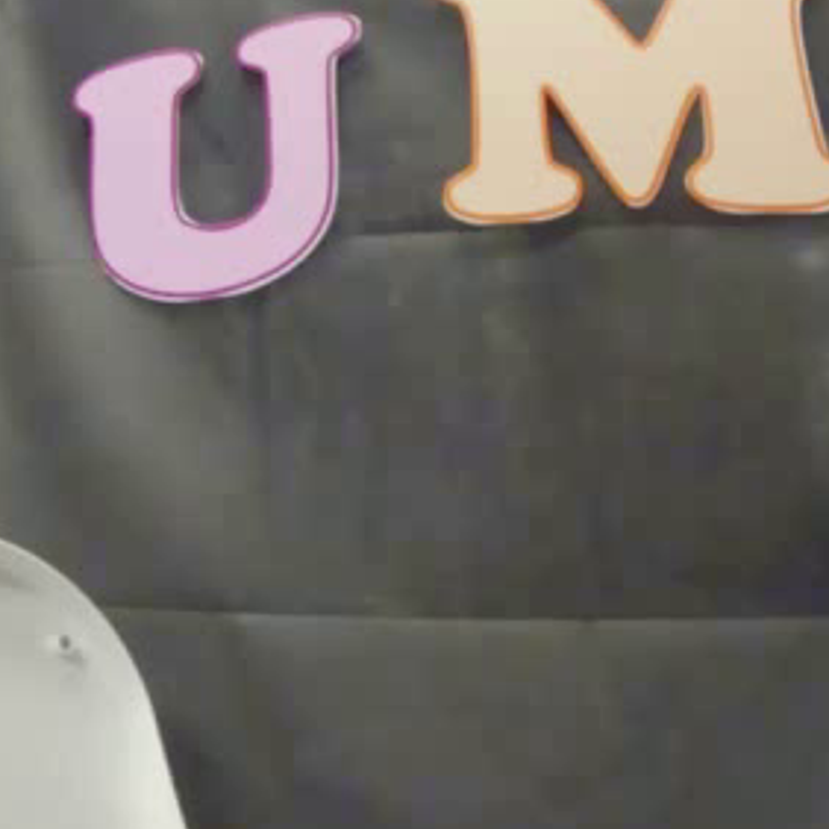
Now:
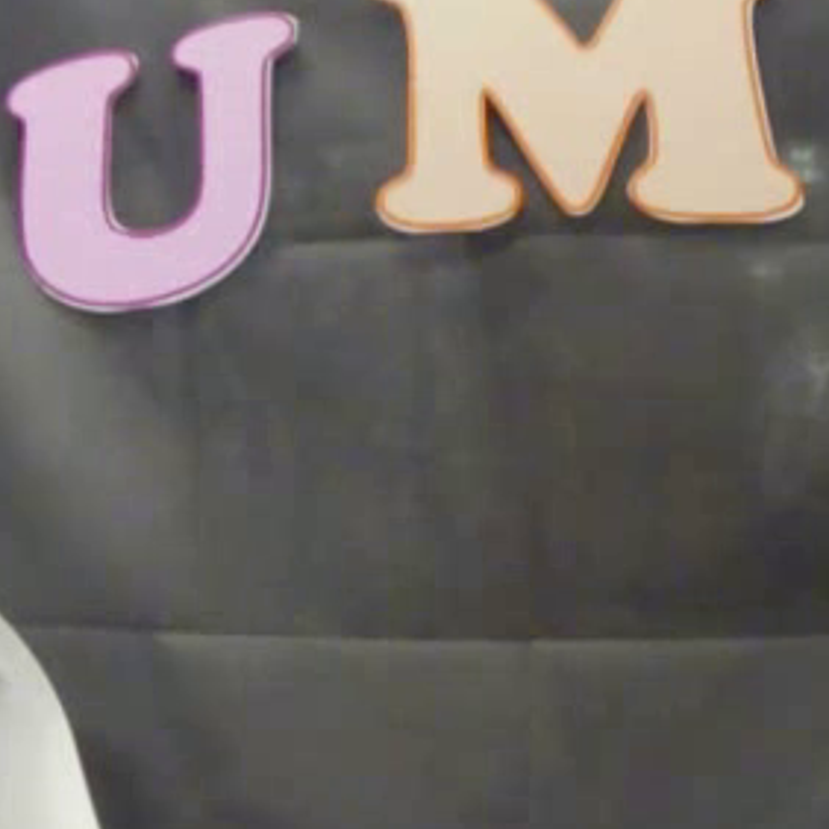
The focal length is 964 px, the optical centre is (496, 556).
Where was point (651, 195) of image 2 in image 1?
[707, 187]
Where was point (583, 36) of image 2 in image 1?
[638, 33]
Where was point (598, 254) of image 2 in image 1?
[656, 244]
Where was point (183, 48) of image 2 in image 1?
[248, 46]
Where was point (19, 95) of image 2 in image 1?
[85, 92]
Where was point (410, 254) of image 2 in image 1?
[473, 245]
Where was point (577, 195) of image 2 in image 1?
[636, 187]
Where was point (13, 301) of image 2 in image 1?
[84, 292]
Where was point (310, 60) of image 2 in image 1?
[372, 57]
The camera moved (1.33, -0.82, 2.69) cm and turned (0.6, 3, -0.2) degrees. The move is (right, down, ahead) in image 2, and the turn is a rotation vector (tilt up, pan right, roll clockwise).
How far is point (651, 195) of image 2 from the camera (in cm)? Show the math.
Same point in image 1: (707, 187)
Lens distortion: too large to triangulate
Depth ≈ 71.9 cm
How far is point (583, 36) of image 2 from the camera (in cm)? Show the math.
Same point in image 1: (638, 33)
Lens distortion: too large to triangulate
Depth ≈ 70.7 cm
